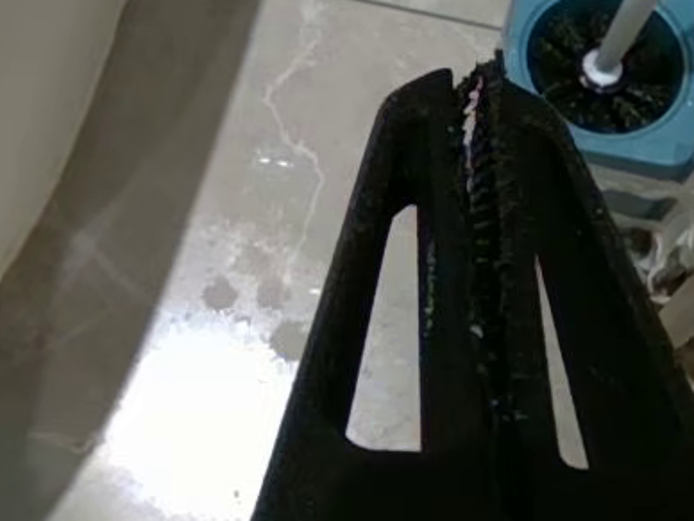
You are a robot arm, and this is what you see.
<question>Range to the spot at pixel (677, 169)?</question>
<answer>21.6 inches</answer>
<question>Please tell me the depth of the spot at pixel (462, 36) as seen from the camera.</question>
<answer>29.6 inches</answer>
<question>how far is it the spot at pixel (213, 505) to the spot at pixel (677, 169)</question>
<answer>12.8 inches</answer>
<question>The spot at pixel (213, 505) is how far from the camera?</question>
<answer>26.7 inches</answer>
